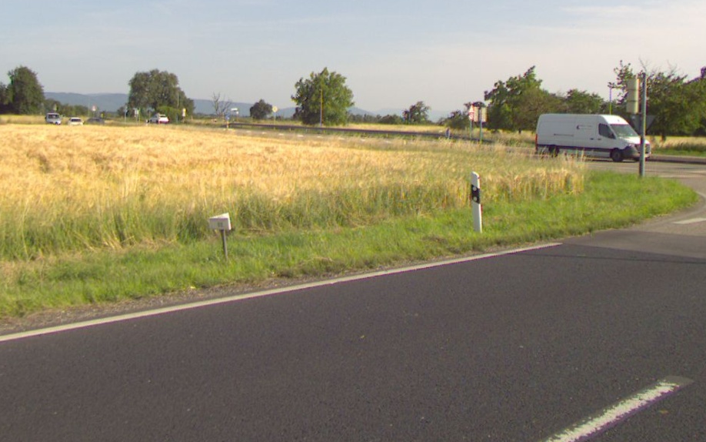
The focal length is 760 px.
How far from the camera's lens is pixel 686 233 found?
42.2 ft

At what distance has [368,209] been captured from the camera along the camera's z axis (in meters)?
14.8

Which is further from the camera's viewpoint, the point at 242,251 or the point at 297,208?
the point at 297,208

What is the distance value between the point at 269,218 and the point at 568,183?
10.9 metres

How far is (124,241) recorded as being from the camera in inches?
413

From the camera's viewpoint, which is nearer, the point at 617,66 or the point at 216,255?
the point at 216,255

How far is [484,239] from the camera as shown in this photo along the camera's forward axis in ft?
36.4

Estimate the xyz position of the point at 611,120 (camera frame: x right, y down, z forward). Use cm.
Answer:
(1420, -552, 4486)

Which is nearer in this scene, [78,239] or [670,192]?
[78,239]

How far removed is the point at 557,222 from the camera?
13.3m

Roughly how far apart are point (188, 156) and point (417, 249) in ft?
45.2

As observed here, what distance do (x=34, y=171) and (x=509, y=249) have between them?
12.9m

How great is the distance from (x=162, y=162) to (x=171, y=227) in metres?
10.7

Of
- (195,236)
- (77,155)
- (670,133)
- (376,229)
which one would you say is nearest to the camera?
(195,236)

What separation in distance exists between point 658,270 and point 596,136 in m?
38.0

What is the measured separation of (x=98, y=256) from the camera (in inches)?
350

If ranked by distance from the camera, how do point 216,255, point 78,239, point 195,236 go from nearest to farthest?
point 216,255 < point 78,239 < point 195,236

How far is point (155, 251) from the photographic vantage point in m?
9.62

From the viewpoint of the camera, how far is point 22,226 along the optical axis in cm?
947

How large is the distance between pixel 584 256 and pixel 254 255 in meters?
4.28

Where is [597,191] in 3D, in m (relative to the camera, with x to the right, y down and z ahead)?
(6.30, -0.81, 21.22)

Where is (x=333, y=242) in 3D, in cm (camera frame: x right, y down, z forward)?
(-29, 27, 1069)

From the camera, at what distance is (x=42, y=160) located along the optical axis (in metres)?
21.7
